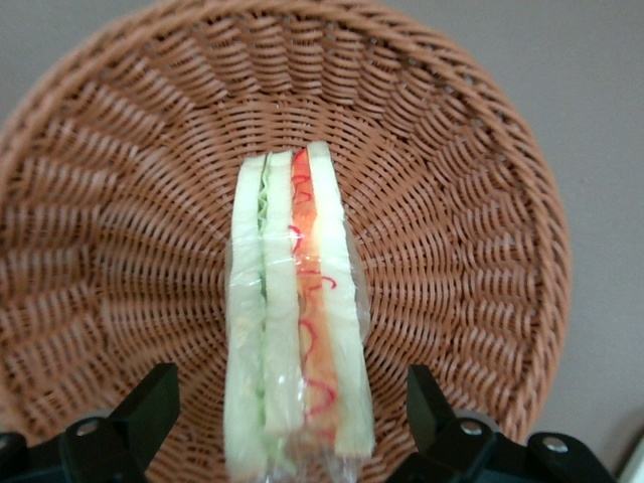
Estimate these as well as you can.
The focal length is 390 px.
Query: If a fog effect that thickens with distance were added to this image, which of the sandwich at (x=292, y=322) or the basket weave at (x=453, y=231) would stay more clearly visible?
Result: the sandwich
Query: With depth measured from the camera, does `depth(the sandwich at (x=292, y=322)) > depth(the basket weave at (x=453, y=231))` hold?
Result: no
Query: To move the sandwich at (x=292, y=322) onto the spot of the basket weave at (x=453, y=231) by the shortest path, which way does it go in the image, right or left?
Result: right
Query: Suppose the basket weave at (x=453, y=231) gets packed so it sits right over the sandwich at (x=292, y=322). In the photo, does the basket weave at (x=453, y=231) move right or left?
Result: left
